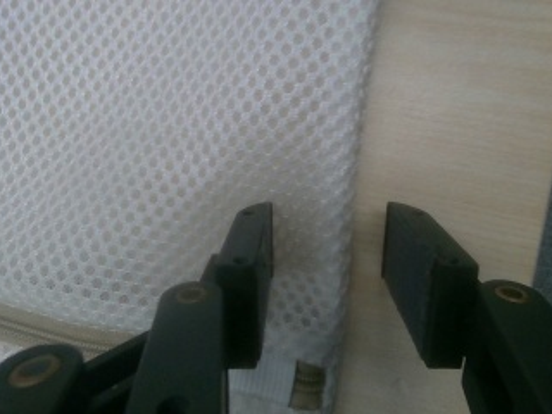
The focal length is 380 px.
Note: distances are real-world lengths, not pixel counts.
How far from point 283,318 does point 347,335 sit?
0.105ft

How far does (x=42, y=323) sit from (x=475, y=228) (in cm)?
15.3

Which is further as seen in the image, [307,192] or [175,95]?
[175,95]

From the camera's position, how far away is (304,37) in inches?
4.90

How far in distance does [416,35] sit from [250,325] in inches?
4.07

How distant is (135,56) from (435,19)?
0.339ft

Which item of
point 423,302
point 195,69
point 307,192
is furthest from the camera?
point 195,69

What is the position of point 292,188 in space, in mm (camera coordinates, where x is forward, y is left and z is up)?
(113, -5, 5)

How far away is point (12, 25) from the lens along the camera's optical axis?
5.54 inches

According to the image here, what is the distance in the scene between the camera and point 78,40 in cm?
13.9

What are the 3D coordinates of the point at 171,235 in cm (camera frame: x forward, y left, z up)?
(12.3, 3.3, -0.9)

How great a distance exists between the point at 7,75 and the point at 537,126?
7.41 inches

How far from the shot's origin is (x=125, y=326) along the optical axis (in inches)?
4.99

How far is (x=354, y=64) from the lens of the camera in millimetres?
121

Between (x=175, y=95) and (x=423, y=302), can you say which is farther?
(x=175, y=95)

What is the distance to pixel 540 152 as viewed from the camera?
0.12 metres

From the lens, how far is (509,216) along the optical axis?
120 mm

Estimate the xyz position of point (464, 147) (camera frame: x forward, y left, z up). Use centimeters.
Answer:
(12.0, -6.2, 2.0)

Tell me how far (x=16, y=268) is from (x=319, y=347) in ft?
0.39

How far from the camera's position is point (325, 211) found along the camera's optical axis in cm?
10.9

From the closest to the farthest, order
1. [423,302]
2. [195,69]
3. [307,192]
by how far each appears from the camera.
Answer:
[423,302] → [307,192] → [195,69]

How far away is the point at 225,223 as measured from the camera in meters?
0.12

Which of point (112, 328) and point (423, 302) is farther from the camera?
point (112, 328)
